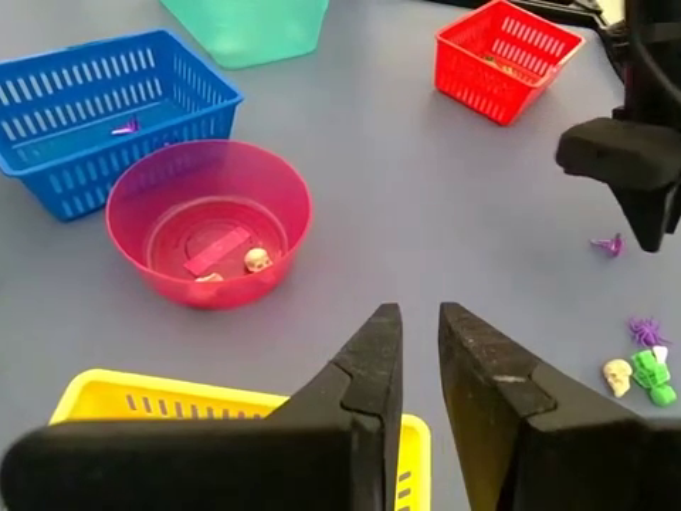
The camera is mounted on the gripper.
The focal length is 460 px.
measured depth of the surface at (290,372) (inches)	10.6
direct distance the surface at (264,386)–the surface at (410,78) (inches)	14.3
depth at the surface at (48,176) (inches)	10.9
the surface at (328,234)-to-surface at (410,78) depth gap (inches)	5.9
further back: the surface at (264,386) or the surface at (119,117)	surface at (119,117)
